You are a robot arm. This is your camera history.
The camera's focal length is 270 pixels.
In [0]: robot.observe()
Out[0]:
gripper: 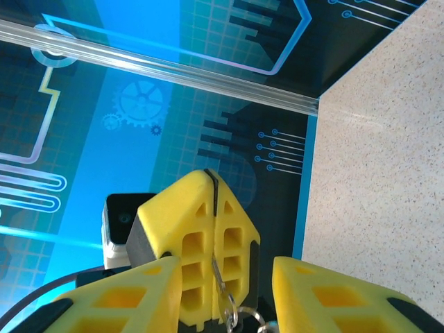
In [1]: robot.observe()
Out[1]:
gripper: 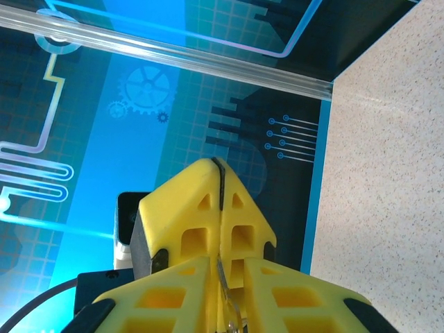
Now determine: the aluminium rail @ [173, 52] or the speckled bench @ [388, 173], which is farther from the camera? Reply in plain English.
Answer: In terms of distance to the camera, between the aluminium rail @ [173, 52] and the speckled bench @ [388, 173] the larger belongs to the aluminium rail.
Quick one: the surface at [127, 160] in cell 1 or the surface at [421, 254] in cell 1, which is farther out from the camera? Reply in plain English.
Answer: Checking the surface at [421, 254] in cell 1 against the surface at [127, 160] in cell 1, the farther from the camera turns out to be the surface at [127, 160] in cell 1.
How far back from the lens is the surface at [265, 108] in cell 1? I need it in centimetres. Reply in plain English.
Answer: The distance between the lens and the surface at [265, 108] in cell 1 is 76.5 cm.
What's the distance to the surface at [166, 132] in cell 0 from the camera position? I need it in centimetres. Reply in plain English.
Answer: The depth of the surface at [166, 132] in cell 0 is 75.3 cm.
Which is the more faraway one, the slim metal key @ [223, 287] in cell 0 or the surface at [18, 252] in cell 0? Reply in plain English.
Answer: Checking the slim metal key @ [223, 287] in cell 0 against the surface at [18, 252] in cell 0, the farther from the camera turns out to be the surface at [18, 252] in cell 0.
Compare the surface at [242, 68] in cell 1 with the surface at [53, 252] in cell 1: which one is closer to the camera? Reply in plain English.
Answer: Checking the surface at [242, 68] in cell 1 against the surface at [53, 252] in cell 1, the one with less depth is the surface at [53, 252] in cell 1.
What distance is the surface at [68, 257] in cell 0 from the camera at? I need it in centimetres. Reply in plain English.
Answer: Along the camera's viewing axis, the surface at [68, 257] in cell 0 is 65.8 cm out.
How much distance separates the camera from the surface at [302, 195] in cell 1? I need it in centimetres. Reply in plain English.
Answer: The surface at [302, 195] in cell 1 has a depth from the camera of 74.1 cm.
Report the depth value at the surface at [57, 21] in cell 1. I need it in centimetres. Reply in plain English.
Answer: The surface at [57, 21] in cell 1 is at a depth of 69.4 cm.
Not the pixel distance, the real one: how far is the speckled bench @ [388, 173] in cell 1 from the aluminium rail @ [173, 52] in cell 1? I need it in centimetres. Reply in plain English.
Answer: The Euclidean distance from the speckled bench @ [388, 173] in cell 1 to the aluminium rail @ [173, 52] in cell 1 measures 59.4 cm.
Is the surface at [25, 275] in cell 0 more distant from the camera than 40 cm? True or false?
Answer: true
